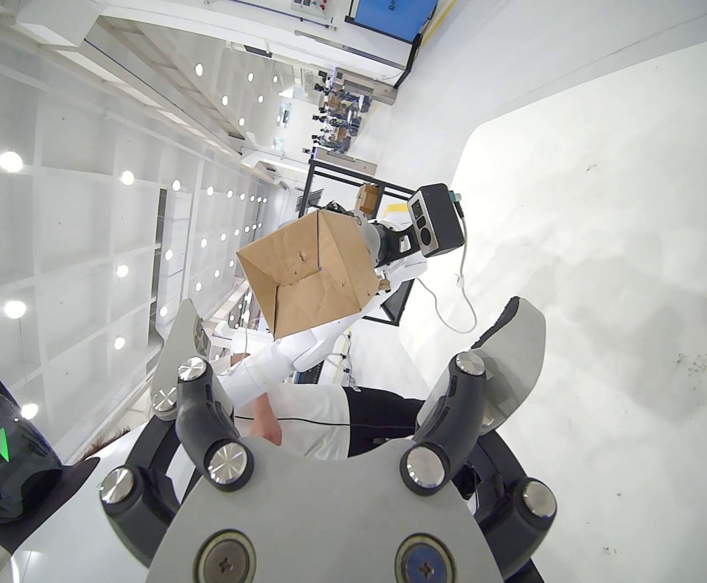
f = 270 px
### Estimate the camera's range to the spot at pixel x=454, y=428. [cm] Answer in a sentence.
The spot at pixel x=454, y=428 appears at a camera distance of 6.8 centimeters.

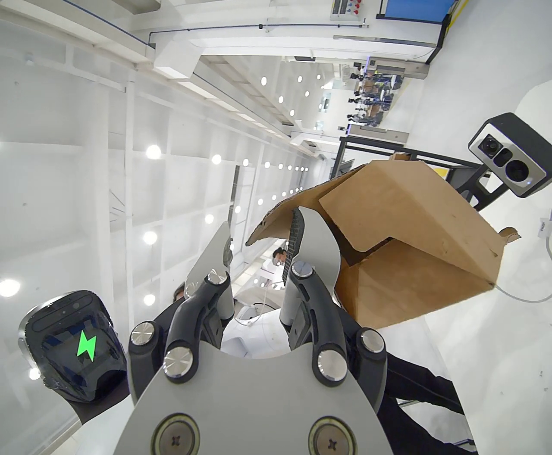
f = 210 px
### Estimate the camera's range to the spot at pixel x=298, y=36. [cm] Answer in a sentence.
The spot at pixel x=298, y=36 appears at a camera distance of 297.1 centimeters.

